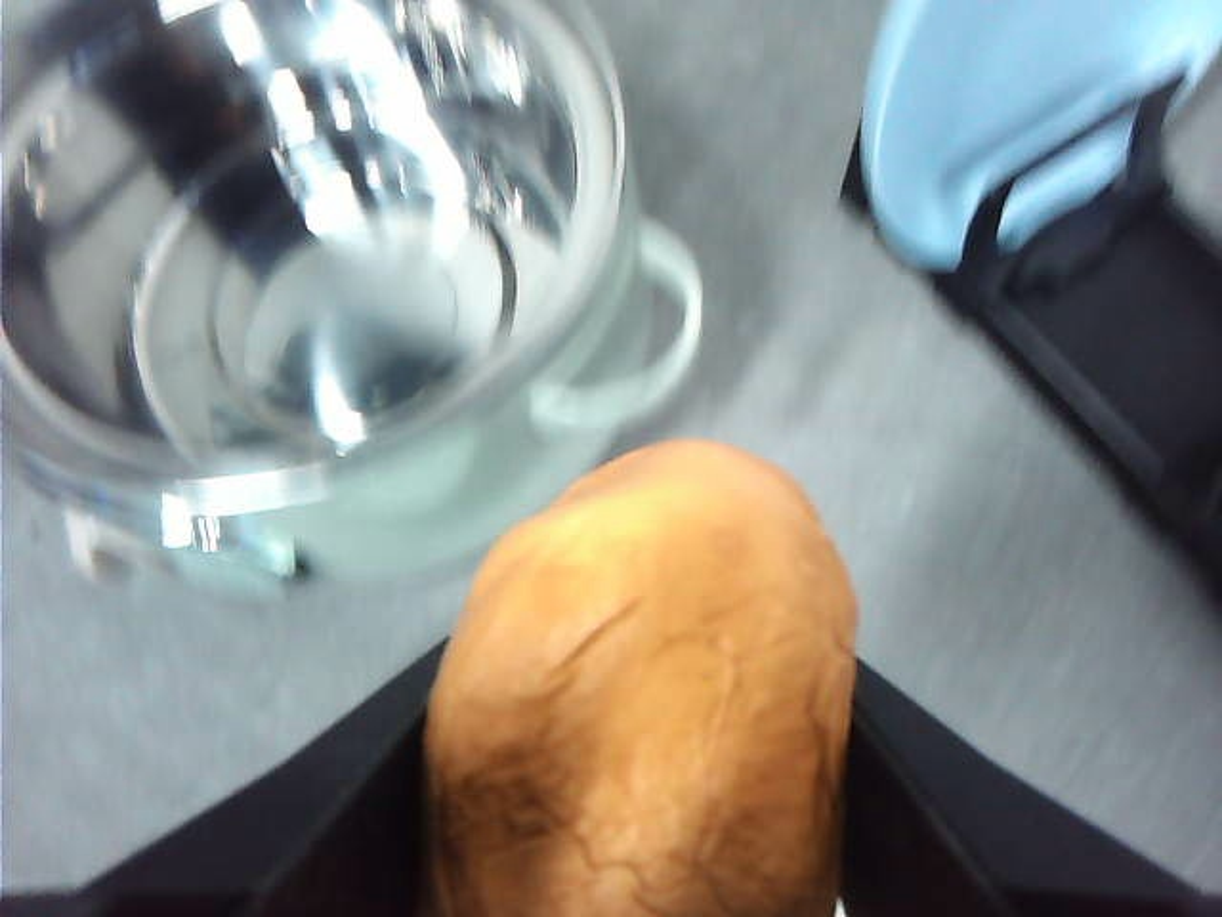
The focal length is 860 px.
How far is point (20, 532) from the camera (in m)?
0.39
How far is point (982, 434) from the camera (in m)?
0.38
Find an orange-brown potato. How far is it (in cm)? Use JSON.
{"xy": [638, 711], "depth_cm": 7.9}
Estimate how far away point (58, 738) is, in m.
0.36
